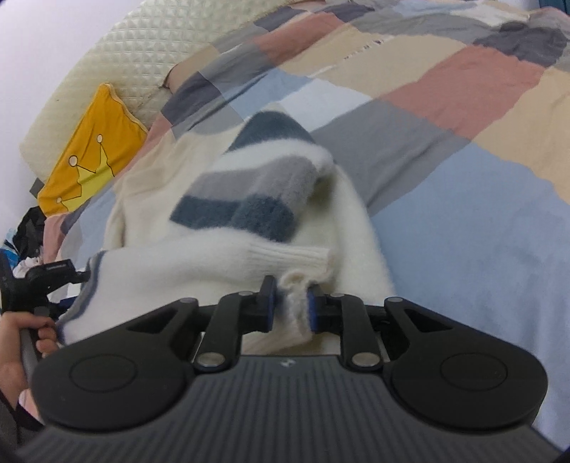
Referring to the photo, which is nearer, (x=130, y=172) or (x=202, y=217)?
(x=202, y=217)

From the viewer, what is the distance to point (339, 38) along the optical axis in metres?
0.580

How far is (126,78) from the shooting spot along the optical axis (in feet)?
2.648

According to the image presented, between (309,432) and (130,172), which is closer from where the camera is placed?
(309,432)

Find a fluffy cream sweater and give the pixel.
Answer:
[249,199]

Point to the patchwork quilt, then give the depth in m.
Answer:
(463,177), 0.185 m

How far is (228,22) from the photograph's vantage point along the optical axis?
2.674 ft

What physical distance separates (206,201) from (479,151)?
0.266 m

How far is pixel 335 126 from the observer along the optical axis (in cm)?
33.2

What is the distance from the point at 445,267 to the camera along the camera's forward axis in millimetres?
150

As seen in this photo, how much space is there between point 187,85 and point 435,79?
2.210 ft

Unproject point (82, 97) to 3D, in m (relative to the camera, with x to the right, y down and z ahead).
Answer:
(-0.882, -0.530, 0.765)

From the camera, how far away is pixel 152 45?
774mm

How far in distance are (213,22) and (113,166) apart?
2.242 feet

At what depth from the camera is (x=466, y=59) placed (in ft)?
0.963

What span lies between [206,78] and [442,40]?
2.027ft

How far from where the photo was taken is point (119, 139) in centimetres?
79.9

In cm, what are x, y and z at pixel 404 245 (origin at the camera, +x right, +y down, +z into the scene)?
(8.2, 1.7, 17.6)

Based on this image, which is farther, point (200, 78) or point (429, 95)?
point (200, 78)
